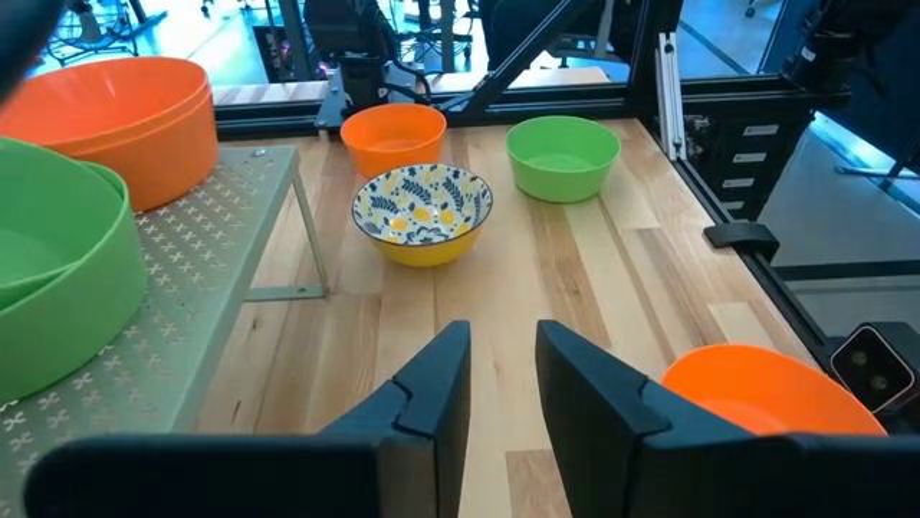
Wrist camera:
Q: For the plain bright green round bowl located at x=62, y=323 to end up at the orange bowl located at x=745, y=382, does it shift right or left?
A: right
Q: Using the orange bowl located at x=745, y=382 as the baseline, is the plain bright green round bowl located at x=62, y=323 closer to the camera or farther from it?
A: closer
